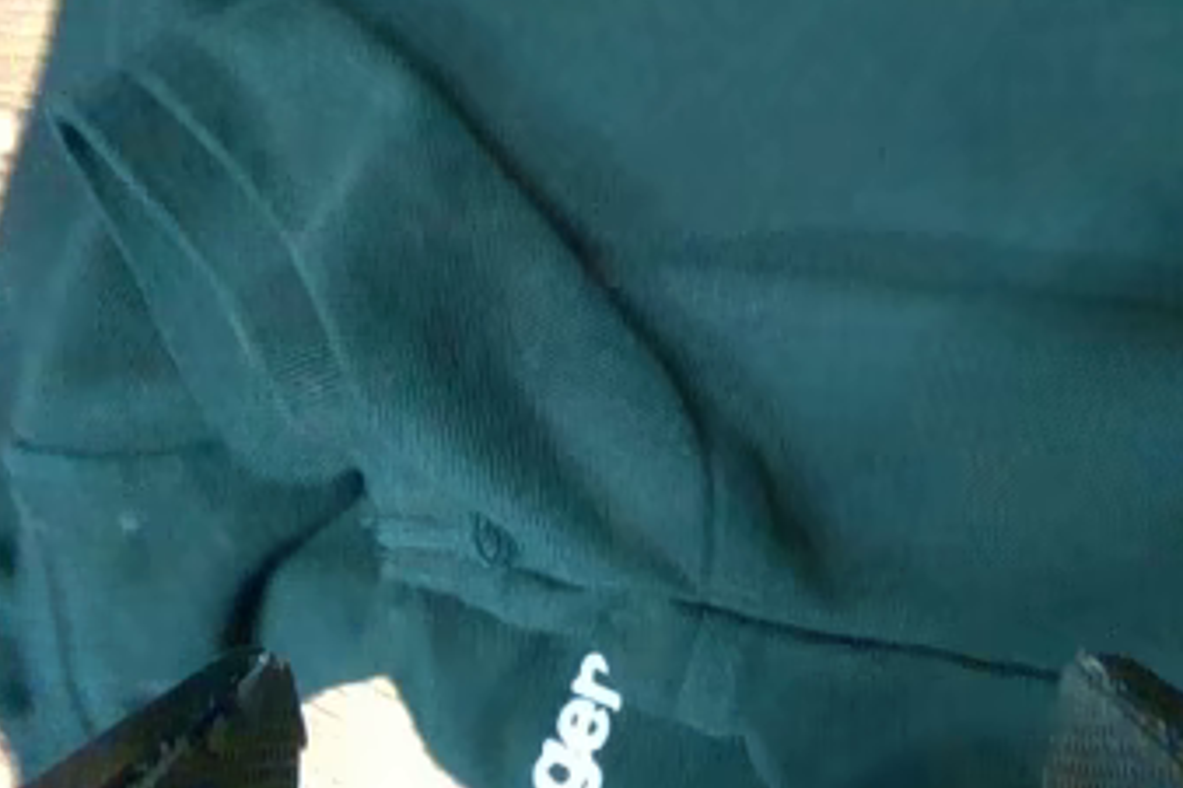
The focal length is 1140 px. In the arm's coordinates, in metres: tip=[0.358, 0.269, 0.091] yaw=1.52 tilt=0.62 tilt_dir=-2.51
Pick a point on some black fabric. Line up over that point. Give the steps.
Black fabric: pixel (911, 176)
Where the gripper would land: (918, 539)
Gap right in the picture ≈ -0.001 m
Gap up in the picture ≈ 0.058 m
Picture right, in the arm's axes = (cos(yaw), sin(yaw)) = (cos(1.52), sin(1.52)) = (0.051, 0.999)
Picture up, in the arm's axes = (-sin(yaw), cos(yaw)) = (-0.999, 0.051)
Move = gap right × picture right + gap up × picture up = -0.001 × (0.051, 0.999) + 0.058 × (-0.999, 0.051) = (-0.058, 0.002) m
Goal = tip + move = (0.358, 0.269) + (-0.058, 0.002) = (0.300, 0.271) m
Distance to move = √((-0.058)² + 0.002²) = 0.058 m
Already lined up (within 0.02 m)? 0.058 ≥ 0.02, so no
